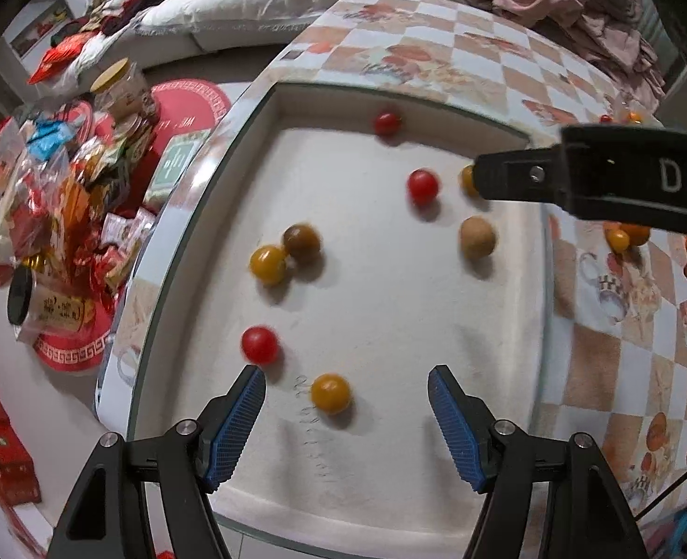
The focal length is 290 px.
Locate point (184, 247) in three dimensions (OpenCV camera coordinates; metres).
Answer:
(-0.092, -0.020, 0.150)

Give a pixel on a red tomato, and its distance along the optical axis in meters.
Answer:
(260, 344), 0.141 meters

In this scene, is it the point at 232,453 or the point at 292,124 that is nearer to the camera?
the point at 232,453

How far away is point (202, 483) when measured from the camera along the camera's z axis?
0.182 ft

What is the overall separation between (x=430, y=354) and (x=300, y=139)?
18.2 cm

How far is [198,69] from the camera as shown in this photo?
1.10 meters

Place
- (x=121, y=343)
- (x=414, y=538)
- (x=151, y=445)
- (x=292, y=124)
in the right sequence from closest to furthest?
(x=151, y=445) < (x=414, y=538) < (x=121, y=343) < (x=292, y=124)

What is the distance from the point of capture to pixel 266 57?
42.50 inches

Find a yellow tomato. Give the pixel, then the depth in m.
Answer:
(330, 393), 0.131 m

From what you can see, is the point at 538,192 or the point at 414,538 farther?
the point at 414,538

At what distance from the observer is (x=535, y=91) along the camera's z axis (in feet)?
0.79

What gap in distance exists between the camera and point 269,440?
141mm

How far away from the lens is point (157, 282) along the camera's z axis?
180 mm

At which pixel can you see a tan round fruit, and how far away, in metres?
(477,237), 0.155 metres

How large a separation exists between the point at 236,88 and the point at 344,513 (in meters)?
1.41

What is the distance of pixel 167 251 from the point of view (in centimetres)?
18.7

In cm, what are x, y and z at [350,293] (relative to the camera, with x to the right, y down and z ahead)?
(0.4, 0.8, 16.7)

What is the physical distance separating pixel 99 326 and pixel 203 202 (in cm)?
43.0

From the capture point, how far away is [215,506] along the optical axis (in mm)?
109

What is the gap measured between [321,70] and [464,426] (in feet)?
1.04

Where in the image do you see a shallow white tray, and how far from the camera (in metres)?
[391, 101], 0.191 metres
